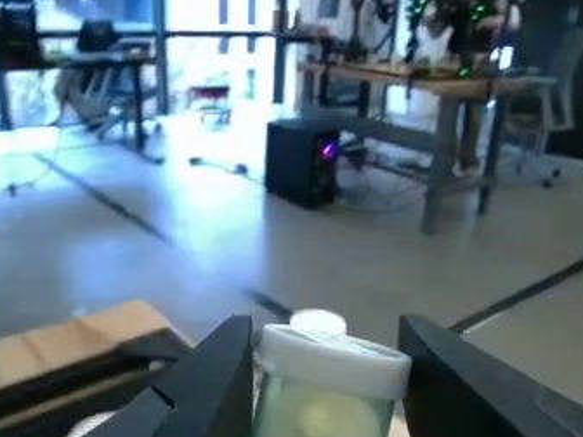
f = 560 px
How much distance separates the camera from point (32, 309) (cm)?

Point (32, 309) lies at roughly 217 cm from the camera.

How much distance separates the camera from point (80, 271) (cm)?

Point (80, 271) lies at roughly 249 cm from the camera.

How much distance separates the camera from point (349, 247) (cm)?

Point (349, 247) lies at roughly 290 cm from the camera.

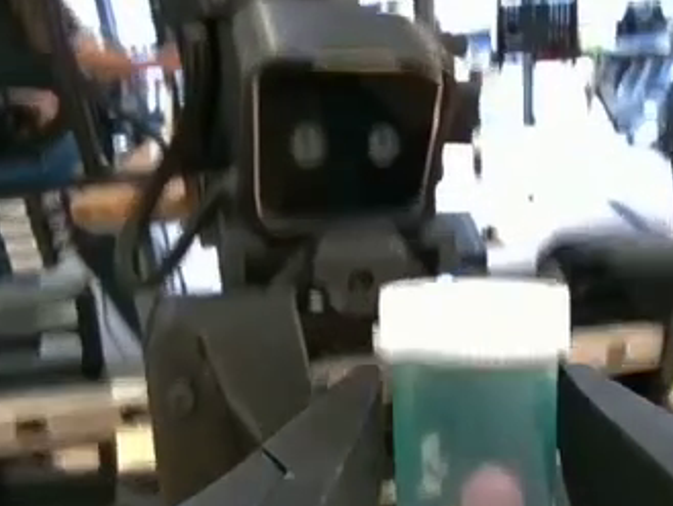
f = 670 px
How much distance separates the camera from point (489, 474) (cm)?

Point (489, 474) lies at roughly 8 cm from the camera.

How much distance separates the camera from point (93, 99) (cm)?

Point (93, 99) lies at roughly 159 cm from the camera.

How much distance separates the camera from point (631, 119) (cm)?

Point (631, 119) lies at roughly 433 cm from the camera.

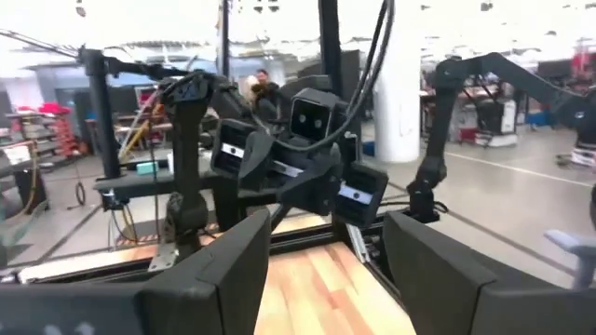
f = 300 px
How much distance separates the camera from point (121, 70) (cm)?

Point (121, 70) lies at roughly 92 cm from the camera.

How much distance separates the camera from point (441, 264) (cm)?

Point (441, 264) lies at roughly 7 cm from the camera.

How much distance separates the camera from point (426, 291) (cm)?

Point (426, 291) lies at roughly 8 cm from the camera.

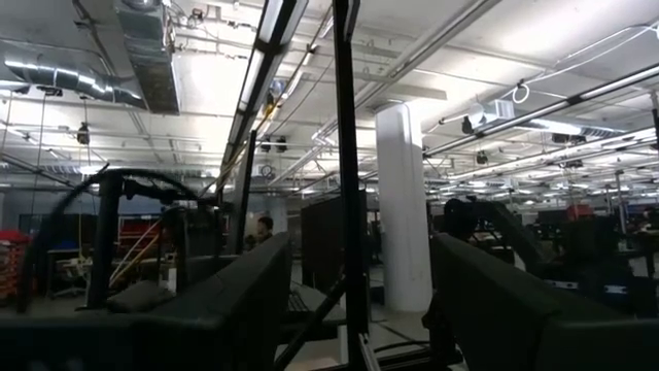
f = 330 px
How much distance separates the camera from point (264, 254) (cm)?

Point (264, 254) lies at roughly 8 cm from the camera.

How much distance separates the camera from point (513, 329) (cm)?

Point (513, 329) lies at roughly 6 cm from the camera.

How much distance separates the camera from point (539, 311) (cm)?

Point (539, 311) lies at roughly 6 cm from the camera.

